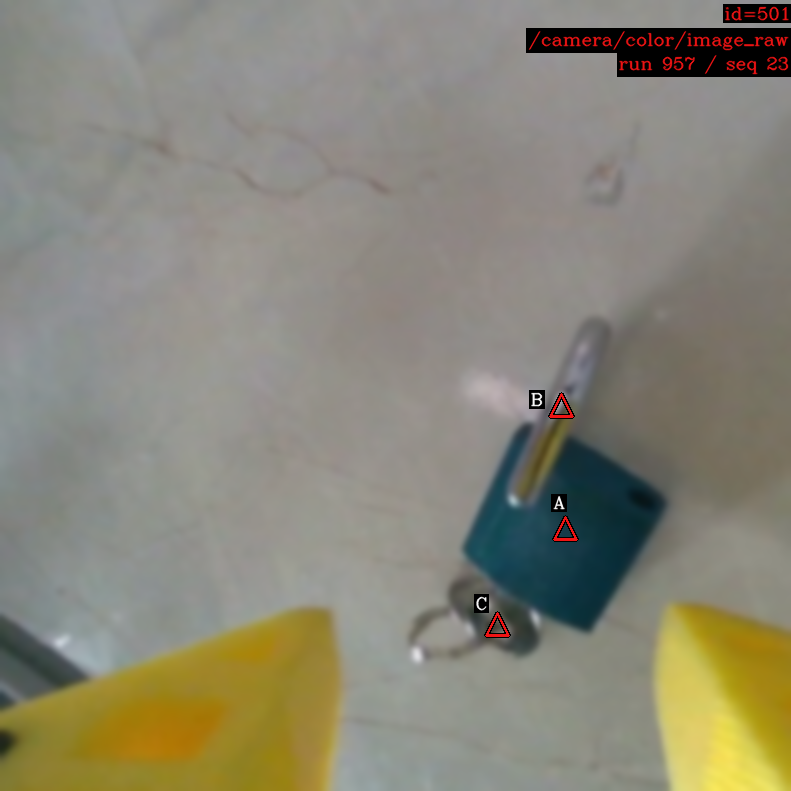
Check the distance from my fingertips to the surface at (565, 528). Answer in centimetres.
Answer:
2.5 cm.
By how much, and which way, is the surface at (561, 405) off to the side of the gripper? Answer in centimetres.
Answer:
Right by 0.9 cm.
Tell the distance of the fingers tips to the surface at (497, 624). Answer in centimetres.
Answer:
4.4 cm.
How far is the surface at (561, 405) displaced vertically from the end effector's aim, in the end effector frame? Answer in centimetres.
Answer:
Up by 1.9 cm.
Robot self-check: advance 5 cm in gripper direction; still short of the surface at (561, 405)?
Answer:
No.
